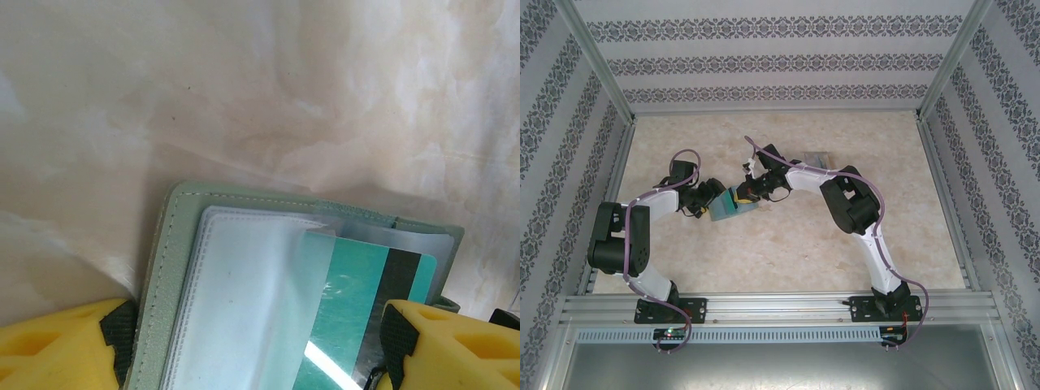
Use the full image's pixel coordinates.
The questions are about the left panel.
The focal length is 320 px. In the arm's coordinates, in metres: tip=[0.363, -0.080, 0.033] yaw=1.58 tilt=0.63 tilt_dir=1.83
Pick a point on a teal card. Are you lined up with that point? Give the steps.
Teal card: at (357, 285)
Spot straight below the gripper: (230, 289)
Gap right in the picture: about 0.050 m
Gap up in the picture: about -0.009 m
Picture right, in the arm's axes = (cos(yaw), sin(yaw)) = (cos(1.58), sin(1.58)) = (-0.009, 1.000)
Picture up, in the arm's axes = (-sin(yaw), cos(yaw)) = (-1.000, -0.009)
Move = gap right * picture right + gap up * picture up = 0.050 * (-0.009, 1.000) + (-0.009) * (-1.000, -0.009) = (0.009, 0.050) m
Target = tip + move = (0.363, -0.080) + (0.009, 0.050) = (0.372, -0.030) m
Distance to move = sqrt(0.009^2 + 0.050^2) = 0.051 m
Lined up (within 0.02 m)? 0.051 >= 0.02, so no
